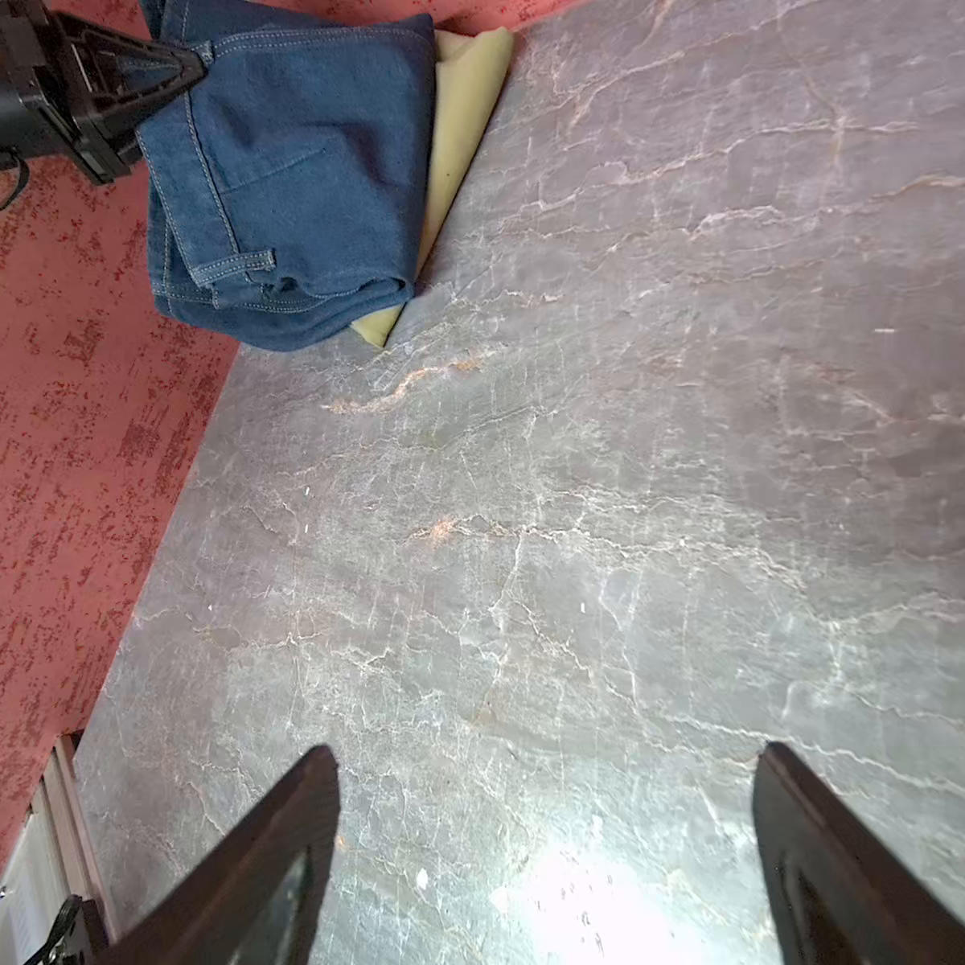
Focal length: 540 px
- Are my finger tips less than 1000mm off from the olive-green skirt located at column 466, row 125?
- Yes.
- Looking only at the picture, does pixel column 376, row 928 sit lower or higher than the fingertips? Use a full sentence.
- In the picture, pixel column 376, row 928 appears lower than the fingertips.
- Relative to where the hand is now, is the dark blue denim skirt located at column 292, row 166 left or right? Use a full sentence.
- Relative to the gripper, the dark blue denim skirt located at column 292, row 166 is on the left.
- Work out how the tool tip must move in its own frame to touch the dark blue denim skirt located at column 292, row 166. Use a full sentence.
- In gripper coordinates, the offset from the fingertips to the dark blue denim skirt located at column 292, row 166 is 180mm to the left, 98mm up and 376mm forward.
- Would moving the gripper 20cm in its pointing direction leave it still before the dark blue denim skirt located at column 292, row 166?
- Yes.
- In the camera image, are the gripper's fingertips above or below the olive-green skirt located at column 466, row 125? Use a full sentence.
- In the camera image, the gripper's fingertips are below the olive-green skirt located at column 466, row 125.
